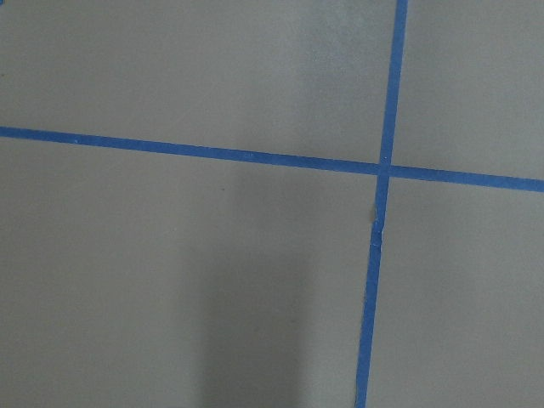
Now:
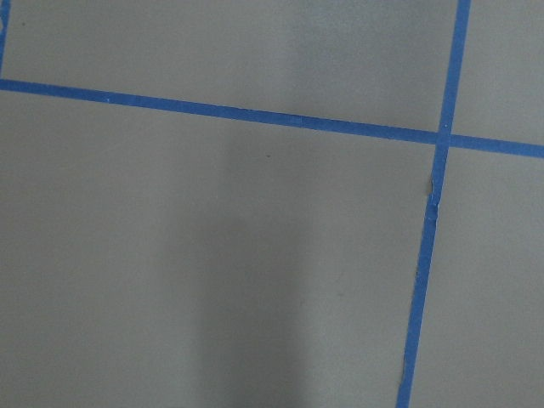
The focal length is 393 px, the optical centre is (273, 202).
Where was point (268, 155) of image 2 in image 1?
[223, 188]
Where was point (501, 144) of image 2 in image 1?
[437, 173]
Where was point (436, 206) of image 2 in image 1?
[380, 232]
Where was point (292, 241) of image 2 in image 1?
[247, 269]
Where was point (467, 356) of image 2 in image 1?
[417, 379]
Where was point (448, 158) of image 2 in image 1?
[389, 187]
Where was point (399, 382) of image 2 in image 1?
[353, 406]
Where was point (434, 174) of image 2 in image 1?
[377, 203]
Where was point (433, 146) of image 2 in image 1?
[376, 177]
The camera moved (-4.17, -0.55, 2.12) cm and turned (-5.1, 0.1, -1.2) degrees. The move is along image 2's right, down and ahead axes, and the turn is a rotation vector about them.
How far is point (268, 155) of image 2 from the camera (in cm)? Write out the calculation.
Same point in image 1: (223, 188)
Lens distortion: small
With the camera's turn undone = (223, 188) rotated by (5.1, -0.1, 1.2) degrees = (223, 152)
Parallax in x = 223 - 268 = -45 px
Pixels from centre = 223 - 273 = -50 px
Depth = (focal length × move right - pixels from centre × move ahead) / parallax = (393 × (-4.17) - (-50) × 2.12) / (-45) = (-1638.81 - (-106)) / (-45) = -1532.81 / (-45) = 34.1 cm
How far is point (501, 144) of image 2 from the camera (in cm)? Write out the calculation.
Same point in image 1: (437, 173)
Lens distortion: small
With the camera's turn undone = (437, 173) rotated by (5.1, -0.1, 1.2) degrees = (439, 141)
Parallax in x = 439 - 501 = -62 px
Pixels from centre = 439 - 273 = 166 px
Depth = (focal length × move right - pixels from centre × move ahead) / parallax = (393 × (-4.17) - 166 × 2.12) / (-62) = (-1638.81 - 351.92) / (-62) = -1990.73 / (-62) = 32.1 cm
